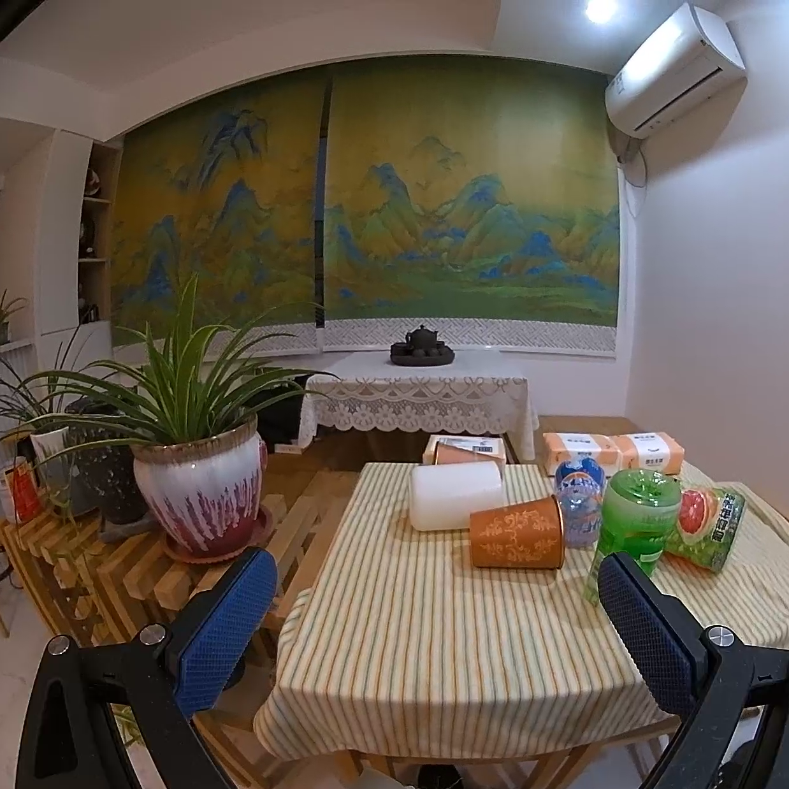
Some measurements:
Question: Once the picture is given a quarter turn to the left, is the potted plant positioned higher or lower than the white cup near x=456, y=494?
Answer: lower

Question: If the landscape mural were slid straight toward the potted plant, would it move right or left across the image?
Answer: left

Question: If the image is read out row by row starting from the top, is the white cup near x=456, y=494 reached before the landscape mural?
Answer: no

Question: In 'the landscape mural is ___ the camera than the orange patterned cup near x=516, y=533', which phrase, closer to or farther from, would make the sentence right?
Answer: farther from

Question: If y coordinates were measured upward from the bottom edge of the photo, which of the landscape mural or the orange patterned cup near x=516, y=533 would have the smaller y?
Answer: the orange patterned cup

Question: If the two objects were actually the same size, which would look bigger in the image, the landscape mural or the white cup near x=456, y=494?
Answer: the white cup

